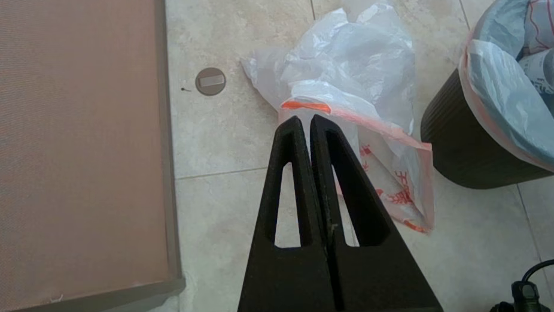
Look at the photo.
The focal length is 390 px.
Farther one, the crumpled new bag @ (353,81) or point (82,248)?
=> the crumpled new bag @ (353,81)
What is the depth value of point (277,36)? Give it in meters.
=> 0.766 m
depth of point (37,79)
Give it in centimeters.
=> 35.3 cm
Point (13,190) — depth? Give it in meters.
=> 0.309 m
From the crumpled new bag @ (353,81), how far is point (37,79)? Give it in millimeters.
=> 336 mm
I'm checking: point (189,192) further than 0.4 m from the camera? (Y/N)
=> Y
